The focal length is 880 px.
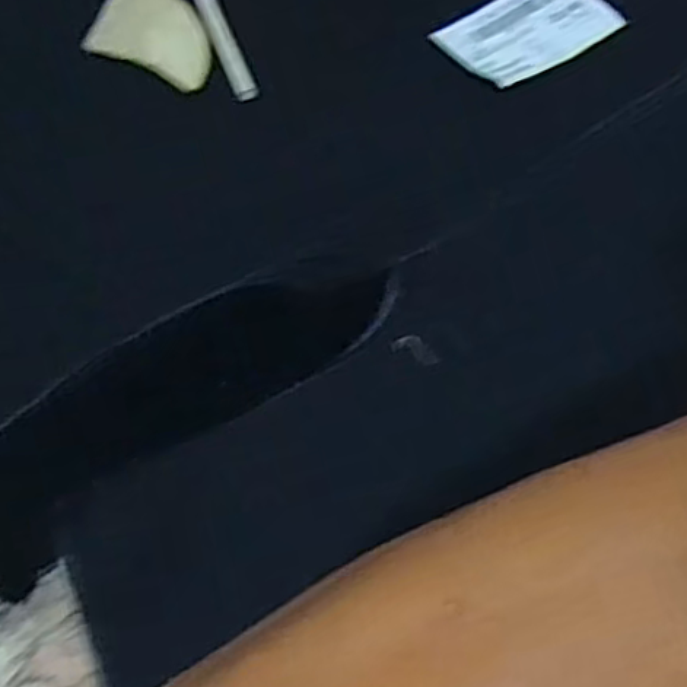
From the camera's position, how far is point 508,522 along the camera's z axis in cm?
15.6

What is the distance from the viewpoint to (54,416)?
437 millimetres

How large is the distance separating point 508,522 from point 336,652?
0.124 ft

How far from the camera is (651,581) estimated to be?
142mm

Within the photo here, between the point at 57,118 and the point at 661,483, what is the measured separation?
1.603 ft

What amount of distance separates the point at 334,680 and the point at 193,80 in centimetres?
48.6

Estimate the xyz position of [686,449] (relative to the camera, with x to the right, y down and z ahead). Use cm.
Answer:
(5.9, 1.8, 15.3)

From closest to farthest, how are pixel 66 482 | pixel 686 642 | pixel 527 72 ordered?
pixel 686 642, pixel 66 482, pixel 527 72

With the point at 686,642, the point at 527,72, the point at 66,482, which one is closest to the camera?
the point at 686,642

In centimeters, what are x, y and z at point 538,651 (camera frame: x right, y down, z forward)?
(3.2, 5.0, 14.2)

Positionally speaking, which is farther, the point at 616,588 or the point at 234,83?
the point at 234,83

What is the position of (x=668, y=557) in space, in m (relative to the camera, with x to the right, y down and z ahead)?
(0.052, 0.035, 0.143)

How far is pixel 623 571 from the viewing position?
14.4 cm

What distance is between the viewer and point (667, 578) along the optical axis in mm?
142

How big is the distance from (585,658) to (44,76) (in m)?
0.53

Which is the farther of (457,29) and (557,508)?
(457,29)

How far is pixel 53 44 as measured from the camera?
0.58m

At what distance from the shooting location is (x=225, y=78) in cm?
57.2

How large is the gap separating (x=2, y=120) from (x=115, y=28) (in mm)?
105

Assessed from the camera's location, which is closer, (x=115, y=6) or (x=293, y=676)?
(x=293, y=676)

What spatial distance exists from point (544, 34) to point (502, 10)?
3.8 cm

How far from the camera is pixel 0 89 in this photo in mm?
550

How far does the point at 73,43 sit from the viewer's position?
58.3 cm
